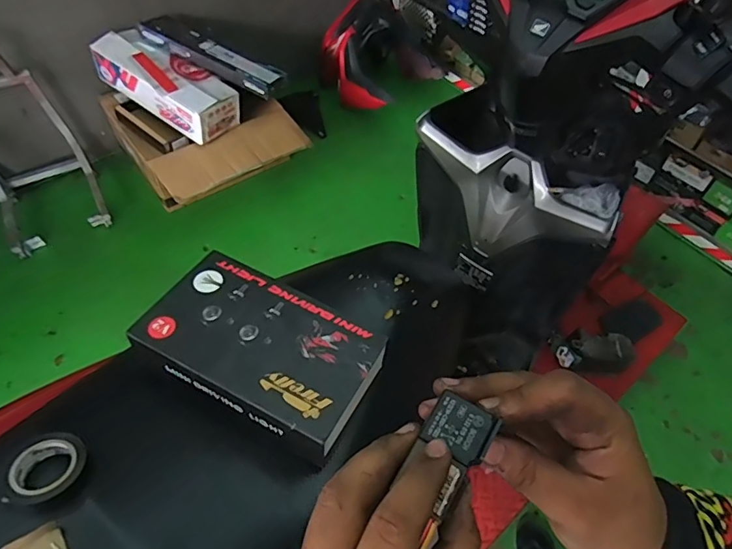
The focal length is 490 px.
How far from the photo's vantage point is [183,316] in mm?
501

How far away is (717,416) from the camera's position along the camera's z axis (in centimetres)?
146.1

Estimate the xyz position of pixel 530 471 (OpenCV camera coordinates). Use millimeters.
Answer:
(85, 101, 245)

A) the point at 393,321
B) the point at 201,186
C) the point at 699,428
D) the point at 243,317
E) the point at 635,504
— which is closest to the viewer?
the point at 635,504

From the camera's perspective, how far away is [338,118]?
7.600ft

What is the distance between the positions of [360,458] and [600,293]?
152.4 cm

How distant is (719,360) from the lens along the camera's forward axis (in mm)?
1585

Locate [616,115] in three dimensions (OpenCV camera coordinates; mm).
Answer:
(368, -234, 688)

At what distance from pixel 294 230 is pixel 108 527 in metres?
1.51

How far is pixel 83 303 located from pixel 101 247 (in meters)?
0.24

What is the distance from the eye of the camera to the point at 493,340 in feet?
3.78

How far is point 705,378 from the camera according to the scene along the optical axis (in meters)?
1.54

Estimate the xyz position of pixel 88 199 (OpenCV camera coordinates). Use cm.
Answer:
(-107.0, -29.3, 201.2)

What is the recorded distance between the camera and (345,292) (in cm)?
59.8

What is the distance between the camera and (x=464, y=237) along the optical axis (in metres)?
0.99

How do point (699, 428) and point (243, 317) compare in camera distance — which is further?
point (699, 428)

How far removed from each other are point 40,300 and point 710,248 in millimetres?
2435

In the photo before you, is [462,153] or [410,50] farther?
[410,50]

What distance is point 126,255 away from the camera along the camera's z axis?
1890 mm

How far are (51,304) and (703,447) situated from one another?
7.078 feet

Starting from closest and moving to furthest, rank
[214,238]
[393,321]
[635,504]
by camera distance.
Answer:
[635,504]
[393,321]
[214,238]

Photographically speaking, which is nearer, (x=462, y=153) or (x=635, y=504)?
(x=635, y=504)

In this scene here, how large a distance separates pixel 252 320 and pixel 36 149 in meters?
1.99
